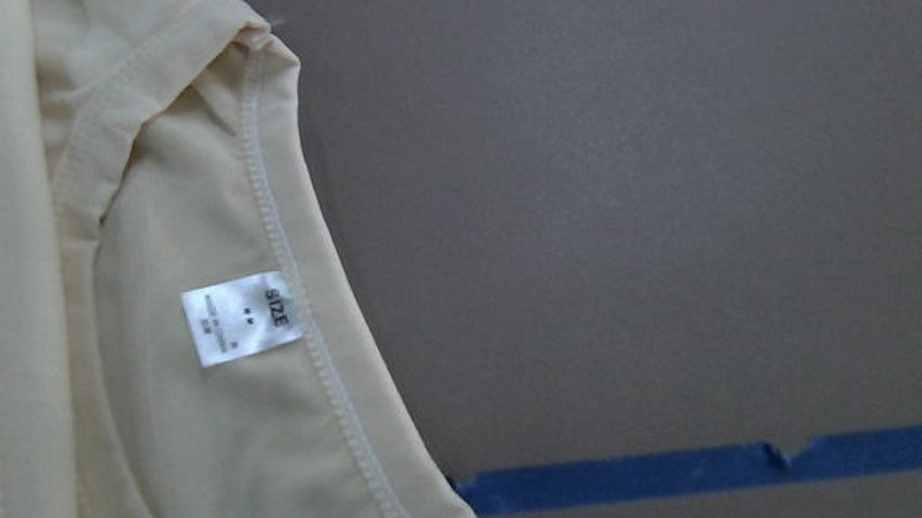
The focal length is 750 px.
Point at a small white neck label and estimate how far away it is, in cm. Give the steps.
Location: (243, 317)
Edges: (191, 330), (291, 302)
Span in pixels = √((291 - 191)² + (330 - 302)²) = 104 px
True span ≈ 2.6 cm
Depth = focal length × true span / span in pixels = 750 × 2.6 / 104 = 18.8 cm
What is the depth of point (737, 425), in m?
0.179
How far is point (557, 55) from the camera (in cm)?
22.4
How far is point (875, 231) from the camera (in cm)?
19.6
